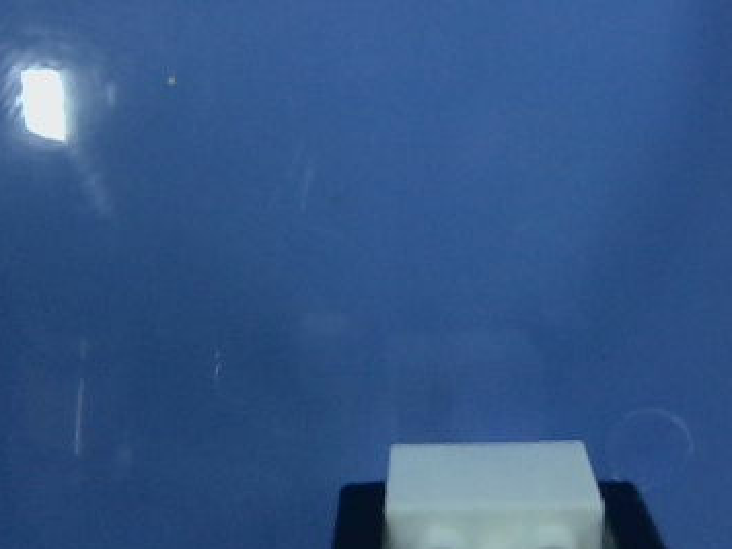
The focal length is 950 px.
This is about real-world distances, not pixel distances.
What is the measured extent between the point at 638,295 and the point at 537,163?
30 millimetres

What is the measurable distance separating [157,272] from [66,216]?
0.058ft

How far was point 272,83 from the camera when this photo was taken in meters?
0.16

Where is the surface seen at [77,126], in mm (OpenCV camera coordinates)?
(-48, -25, 159)

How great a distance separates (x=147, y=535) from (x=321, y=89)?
3.45 inches

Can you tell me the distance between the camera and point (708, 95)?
156 mm

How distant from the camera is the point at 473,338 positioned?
168mm

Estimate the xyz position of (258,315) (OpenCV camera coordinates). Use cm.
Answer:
(-1.9, 0.7, 16.8)

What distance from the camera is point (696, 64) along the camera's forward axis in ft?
0.51

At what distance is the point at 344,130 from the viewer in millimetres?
159

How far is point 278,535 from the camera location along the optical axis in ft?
0.59

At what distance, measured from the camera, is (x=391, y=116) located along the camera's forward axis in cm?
15.8

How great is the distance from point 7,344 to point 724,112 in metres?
0.13

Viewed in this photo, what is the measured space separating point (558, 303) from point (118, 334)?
0.252ft

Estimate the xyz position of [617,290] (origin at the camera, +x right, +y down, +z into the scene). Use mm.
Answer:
(44, 3, 166)

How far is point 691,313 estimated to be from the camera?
0.548 feet

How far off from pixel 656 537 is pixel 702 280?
4.9cm

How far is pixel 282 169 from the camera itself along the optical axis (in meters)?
0.16
